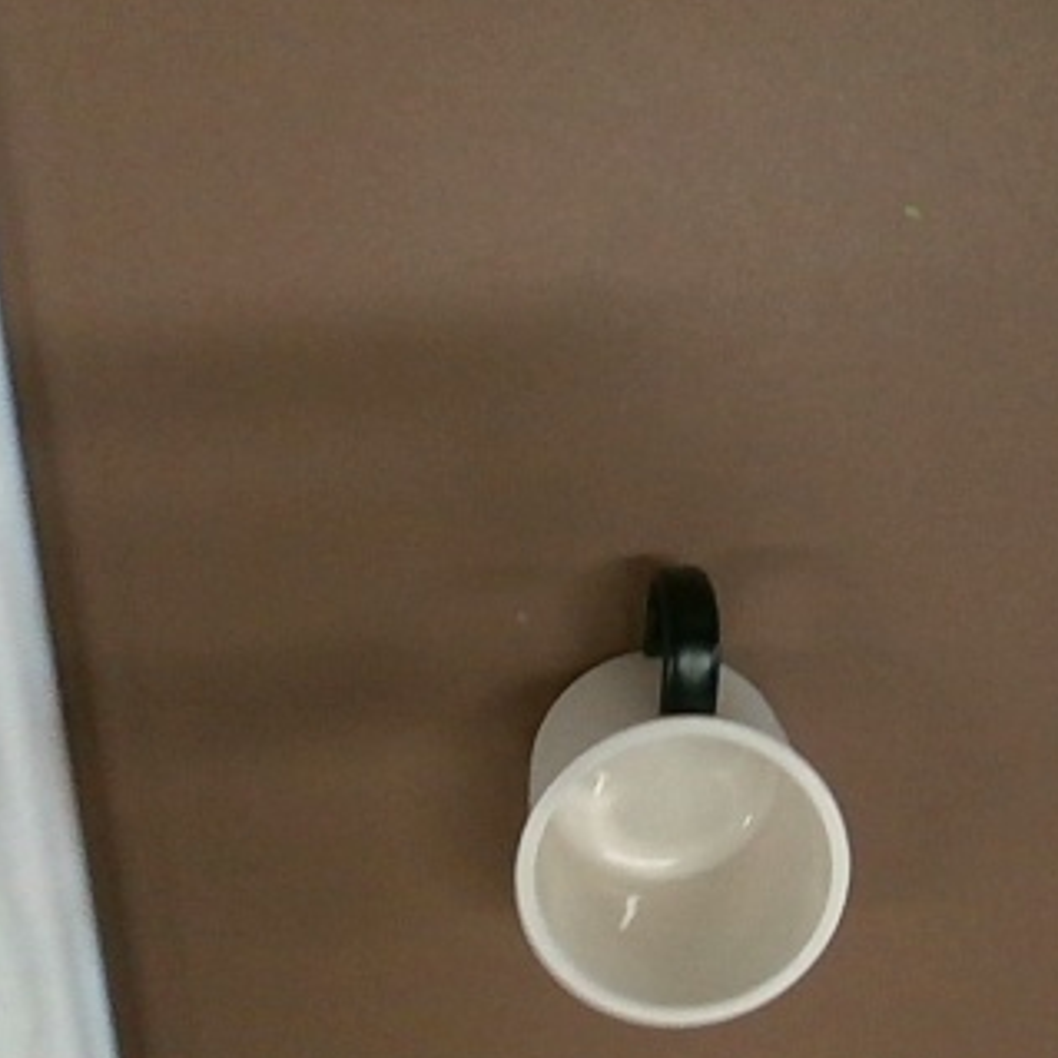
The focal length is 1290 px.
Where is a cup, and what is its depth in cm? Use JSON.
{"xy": [681, 860], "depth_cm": 45.2}
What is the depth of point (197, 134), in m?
0.39
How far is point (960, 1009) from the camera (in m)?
0.47
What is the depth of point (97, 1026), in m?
0.47
